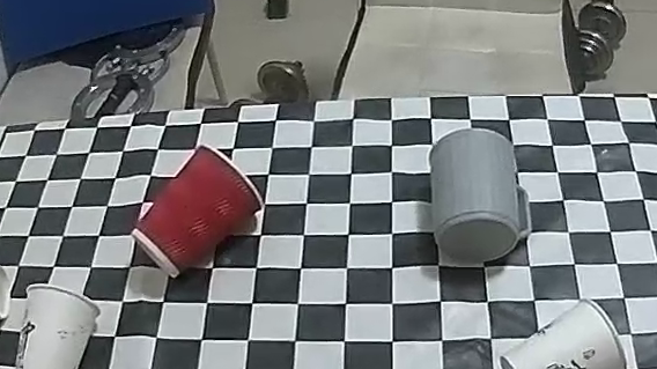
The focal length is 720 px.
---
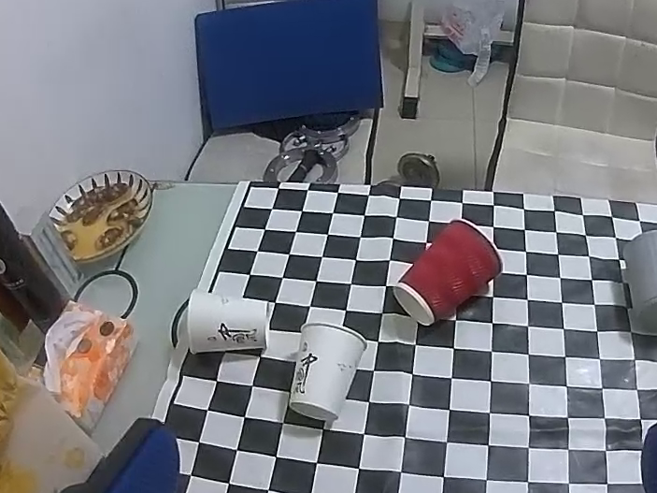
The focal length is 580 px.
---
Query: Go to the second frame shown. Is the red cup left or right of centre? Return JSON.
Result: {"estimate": "right"}
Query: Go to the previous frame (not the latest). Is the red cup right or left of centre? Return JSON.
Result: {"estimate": "left"}
